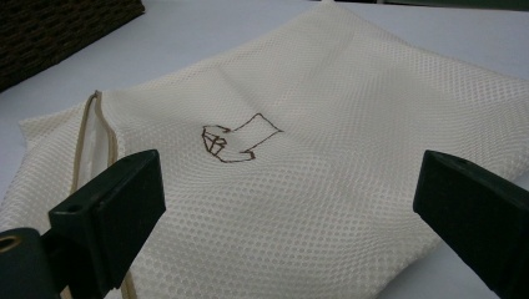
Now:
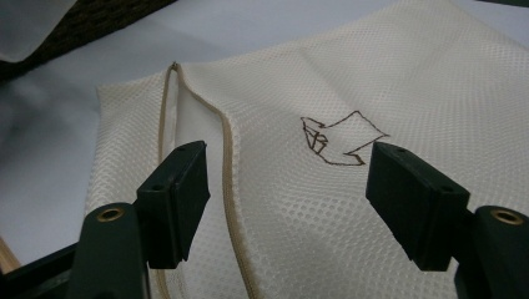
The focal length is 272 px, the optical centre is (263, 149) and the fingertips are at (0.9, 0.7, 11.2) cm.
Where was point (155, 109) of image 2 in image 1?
[74, 135]
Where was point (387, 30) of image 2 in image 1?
[292, 39]
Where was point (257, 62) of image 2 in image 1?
[176, 82]
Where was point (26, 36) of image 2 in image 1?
out of view
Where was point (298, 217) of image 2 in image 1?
[185, 211]
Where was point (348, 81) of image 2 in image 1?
[256, 88]
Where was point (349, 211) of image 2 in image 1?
[232, 200]
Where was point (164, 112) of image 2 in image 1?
[82, 138]
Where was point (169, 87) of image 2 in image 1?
[89, 114]
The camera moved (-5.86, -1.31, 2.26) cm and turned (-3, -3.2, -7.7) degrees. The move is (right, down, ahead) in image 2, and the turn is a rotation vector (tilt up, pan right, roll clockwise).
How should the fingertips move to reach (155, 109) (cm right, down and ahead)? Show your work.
Same point in image 1: (74, 135)
Lens distortion: small
Without the rotation = (74, 135) rotated by (3, 3.2, 7.7) degrees = (99, 98)
Parallax in x = 99 - 155 = -56 px
Pixels from centre = 99 - 263 = -164 px
Depth = (focal length × move right - pixels from centre × move ahead) / parallax = (272 × (-5.86) - (-164) × 2.26) / (-56) = (-1593.92 - (-370.64)) / (-56) = -1223.28 / (-56) = 21.8 cm
Right of the camera = (x - centre x) × depth / focal length = (155 - 263) × 21.8 / 272 = -8.7 cm
Down from the camera = (y - centre y) × depth / focal length = (109 - 149) × 21.8 / 272 = -3.2 cm
Offset = (right, down, depth) - fingertips = (-8.7, -3.2, 21.8) - (0.9, 0.7, 11.2) = (-9.6, -3.9, 10.6) cm
Would the fingertips close on that exact spot? no
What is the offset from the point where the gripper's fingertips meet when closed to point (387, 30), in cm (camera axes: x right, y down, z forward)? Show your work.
Same point in image 1: (292, 39)
Lens distortion: small
Without the rotation = (292, 39) rotated by (3, 3.2, 7.7) degrees = (324, 27)
Parallax in x = 324 - 387 = -63 px
Pixels from centre = 324 - 263 = 61 px
Depth = (focal length × move right - pixels from centre × move ahead) / parallax = (272 × (-5.86) - 61 × 2.26) / (-63) = (-1593.92 - 137.86) / (-63) = -1731.78 / (-63) = 27.5 cm
Right of the camera = (x - centre x) × depth / focal length = (387 - 263) × 27.5 / 272 = 12.5 cm
Down from the camera = (y - centre y) × depth / focal length = (30 - 149) × 27.5 / 272 = -12.0 cm
Offset = (right, down, depth) - fingertips = (12.5, -12.0, 27.5) - (0.9, 0.7, 11.2) = (11.6, -12.7, 16.3) cm
Would the fingertips close on that exact spot? no
